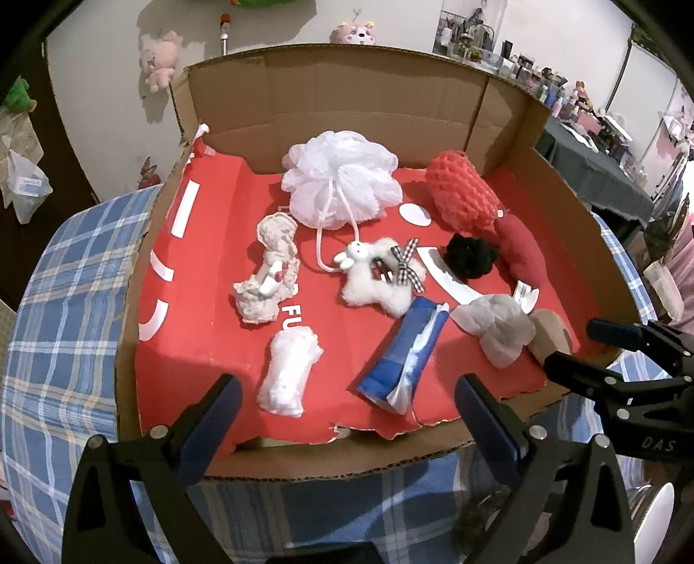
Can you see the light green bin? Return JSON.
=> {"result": false}
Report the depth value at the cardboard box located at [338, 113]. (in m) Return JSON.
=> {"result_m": 0.203}
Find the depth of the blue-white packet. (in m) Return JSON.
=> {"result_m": 0.144}
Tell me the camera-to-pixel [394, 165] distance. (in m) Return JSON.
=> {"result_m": 0.193}
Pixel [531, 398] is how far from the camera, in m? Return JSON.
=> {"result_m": 0.133}
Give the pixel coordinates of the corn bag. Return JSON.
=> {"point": null}
